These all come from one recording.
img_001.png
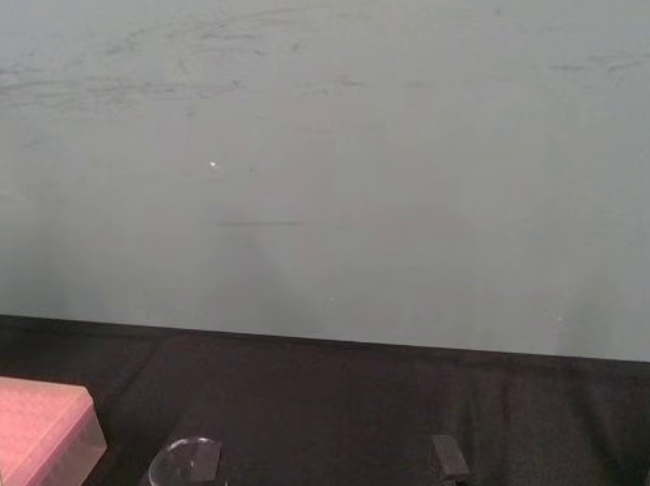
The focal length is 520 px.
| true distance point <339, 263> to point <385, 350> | 0.318 m |
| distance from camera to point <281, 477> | 0.312 m |
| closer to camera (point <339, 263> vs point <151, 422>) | point <151, 422> |
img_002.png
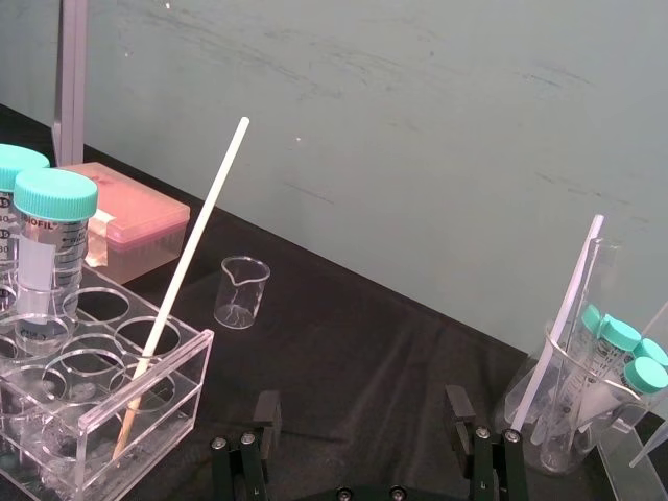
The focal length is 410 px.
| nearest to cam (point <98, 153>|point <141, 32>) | point <98, 153> |
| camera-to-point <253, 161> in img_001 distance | 0.676 m |
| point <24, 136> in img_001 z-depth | 0.724 m |
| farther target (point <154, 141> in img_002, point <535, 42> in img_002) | point <154, 141> in img_002 |
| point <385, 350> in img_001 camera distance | 0.413 m |
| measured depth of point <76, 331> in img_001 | 0.469 m |
